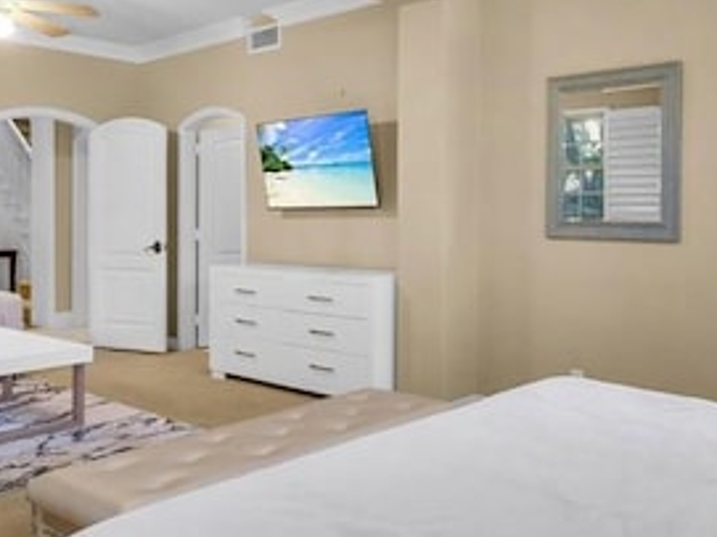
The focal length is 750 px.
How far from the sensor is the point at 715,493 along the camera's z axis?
1.48 m

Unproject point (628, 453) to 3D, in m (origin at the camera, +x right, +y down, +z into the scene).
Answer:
(0.62, 0.41, 1.73)

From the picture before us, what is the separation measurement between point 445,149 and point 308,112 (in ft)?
5.10

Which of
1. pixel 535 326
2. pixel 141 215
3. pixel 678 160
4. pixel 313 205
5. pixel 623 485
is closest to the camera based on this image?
pixel 623 485

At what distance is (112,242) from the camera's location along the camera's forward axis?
6704mm

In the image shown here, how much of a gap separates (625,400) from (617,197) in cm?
193

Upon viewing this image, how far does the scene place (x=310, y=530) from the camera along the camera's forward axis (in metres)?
1.35

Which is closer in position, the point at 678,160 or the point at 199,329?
the point at 678,160

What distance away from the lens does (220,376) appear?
5571mm

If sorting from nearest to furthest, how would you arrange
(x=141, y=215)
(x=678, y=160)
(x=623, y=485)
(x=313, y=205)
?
(x=623, y=485), (x=678, y=160), (x=313, y=205), (x=141, y=215)

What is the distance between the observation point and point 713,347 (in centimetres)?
356

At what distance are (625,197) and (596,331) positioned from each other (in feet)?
2.43

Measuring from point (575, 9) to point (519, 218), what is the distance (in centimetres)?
123

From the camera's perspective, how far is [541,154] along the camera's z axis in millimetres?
4182

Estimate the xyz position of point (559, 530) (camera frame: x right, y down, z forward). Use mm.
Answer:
(356, 449, 1348)

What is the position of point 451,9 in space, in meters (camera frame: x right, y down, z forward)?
(0.55, -1.53, 4.23)

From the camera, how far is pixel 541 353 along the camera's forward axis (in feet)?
14.0

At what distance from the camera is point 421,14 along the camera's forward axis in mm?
4296

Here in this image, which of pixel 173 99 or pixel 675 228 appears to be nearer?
pixel 675 228

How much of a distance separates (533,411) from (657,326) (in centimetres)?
197

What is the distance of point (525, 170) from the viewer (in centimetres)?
427

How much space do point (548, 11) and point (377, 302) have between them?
198cm
